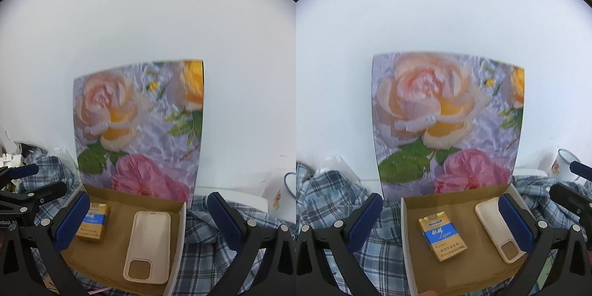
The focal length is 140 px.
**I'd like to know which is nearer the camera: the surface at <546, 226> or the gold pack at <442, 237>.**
surface at <546, 226>

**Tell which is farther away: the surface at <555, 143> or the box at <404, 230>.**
surface at <555, 143>

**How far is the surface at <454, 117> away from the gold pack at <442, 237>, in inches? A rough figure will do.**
8

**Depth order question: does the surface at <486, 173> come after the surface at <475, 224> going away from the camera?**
Yes.

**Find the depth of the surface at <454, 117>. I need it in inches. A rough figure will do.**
9

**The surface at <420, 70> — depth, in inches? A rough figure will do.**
8

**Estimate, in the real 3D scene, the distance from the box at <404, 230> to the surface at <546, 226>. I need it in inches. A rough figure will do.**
8

